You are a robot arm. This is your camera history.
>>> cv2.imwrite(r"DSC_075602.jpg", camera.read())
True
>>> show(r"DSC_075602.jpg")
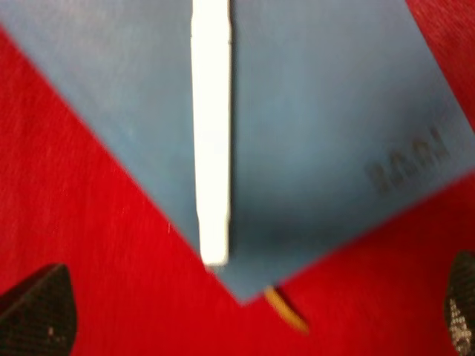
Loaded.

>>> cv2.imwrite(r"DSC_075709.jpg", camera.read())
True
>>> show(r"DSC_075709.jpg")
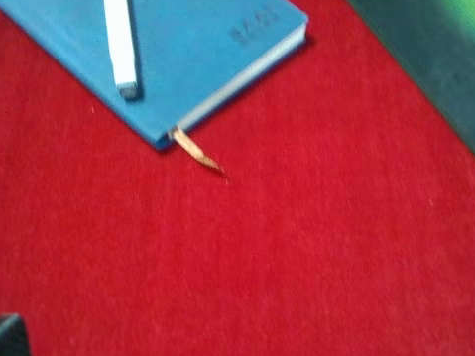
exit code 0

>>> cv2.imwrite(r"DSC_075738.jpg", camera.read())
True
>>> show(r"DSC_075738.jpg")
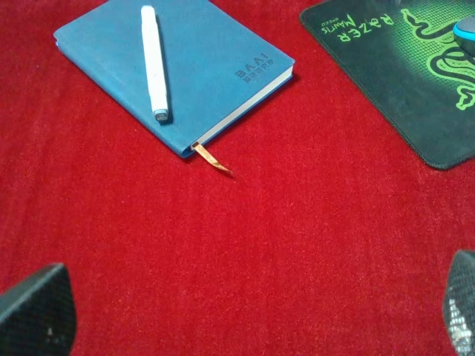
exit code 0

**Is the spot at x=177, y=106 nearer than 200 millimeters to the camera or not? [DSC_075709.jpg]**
no

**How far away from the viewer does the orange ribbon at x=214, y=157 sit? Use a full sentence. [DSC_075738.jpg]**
The orange ribbon at x=214, y=157 sits 409 millimeters from the camera.

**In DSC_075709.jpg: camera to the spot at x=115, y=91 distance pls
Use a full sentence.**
Seen from the camera, the spot at x=115, y=91 lies at a depth of 416 millimeters.

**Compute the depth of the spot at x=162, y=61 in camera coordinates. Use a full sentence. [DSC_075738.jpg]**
Judging by eye, the spot at x=162, y=61 is 452 millimeters from the camera.

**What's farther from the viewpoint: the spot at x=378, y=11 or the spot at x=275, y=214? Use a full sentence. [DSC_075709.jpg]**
Between the spot at x=275, y=214 and the spot at x=378, y=11, the one that lies farther from the camera is the spot at x=378, y=11.

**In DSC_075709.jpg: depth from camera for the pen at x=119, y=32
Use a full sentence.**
The estimated depth of the pen at x=119, y=32 from the camera is 434 millimeters.

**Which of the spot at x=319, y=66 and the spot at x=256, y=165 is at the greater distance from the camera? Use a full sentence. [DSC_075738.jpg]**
Comparing how far the spot at x=319, y=66 and the spot at x=256, y=165 are from the camera, the farther is the spot at x=319, y=66.

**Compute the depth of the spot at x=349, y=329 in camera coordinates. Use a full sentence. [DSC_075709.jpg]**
From the lens, the spot at x=349, y=329 is about 344 millimeters away.

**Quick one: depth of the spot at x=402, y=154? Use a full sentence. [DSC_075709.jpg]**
The distance between the lens and the spot at x=402, y=154 is 412 millimeters.

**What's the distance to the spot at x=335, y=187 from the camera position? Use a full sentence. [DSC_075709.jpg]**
In camera coordinates, the spot at x=335, y=187 has a depth of 396 millimeters.

